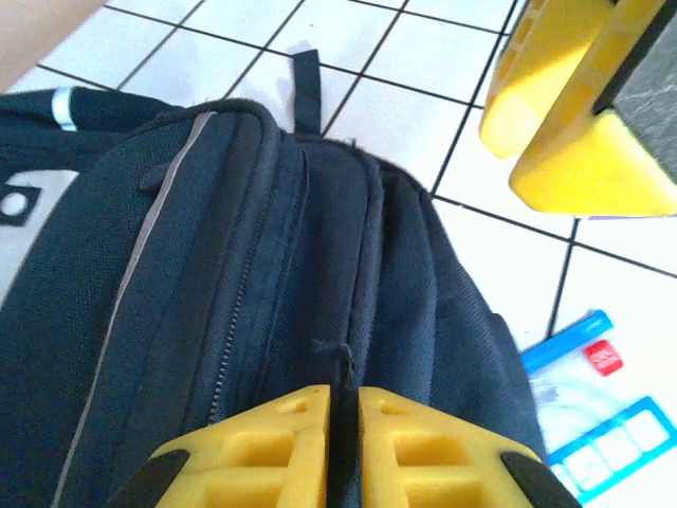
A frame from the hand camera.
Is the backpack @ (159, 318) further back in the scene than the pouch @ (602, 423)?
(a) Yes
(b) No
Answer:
(b)
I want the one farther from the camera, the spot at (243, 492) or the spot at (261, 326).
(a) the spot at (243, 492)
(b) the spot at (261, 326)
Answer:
(b)
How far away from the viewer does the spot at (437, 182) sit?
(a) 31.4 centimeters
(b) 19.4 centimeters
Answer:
(a)
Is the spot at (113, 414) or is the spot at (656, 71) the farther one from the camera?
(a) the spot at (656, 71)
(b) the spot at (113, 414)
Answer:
(b)
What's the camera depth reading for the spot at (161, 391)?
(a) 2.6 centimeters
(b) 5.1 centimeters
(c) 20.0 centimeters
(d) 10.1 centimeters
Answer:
(d)
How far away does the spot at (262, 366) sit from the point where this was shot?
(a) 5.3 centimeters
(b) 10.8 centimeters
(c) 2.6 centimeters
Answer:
(b)
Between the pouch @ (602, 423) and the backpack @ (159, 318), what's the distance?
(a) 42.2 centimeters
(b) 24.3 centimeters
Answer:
(b)
